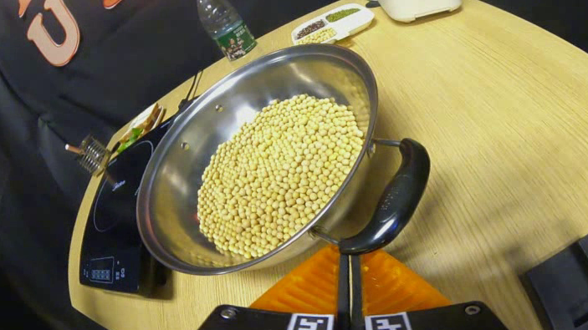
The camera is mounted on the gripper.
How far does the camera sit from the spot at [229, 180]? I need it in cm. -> 26.8
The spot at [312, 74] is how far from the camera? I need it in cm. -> 25.6
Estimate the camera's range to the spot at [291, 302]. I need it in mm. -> 94
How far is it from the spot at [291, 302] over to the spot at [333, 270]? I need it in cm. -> 3.0
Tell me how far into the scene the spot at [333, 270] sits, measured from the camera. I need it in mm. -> 115
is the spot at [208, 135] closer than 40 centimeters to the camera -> Yes
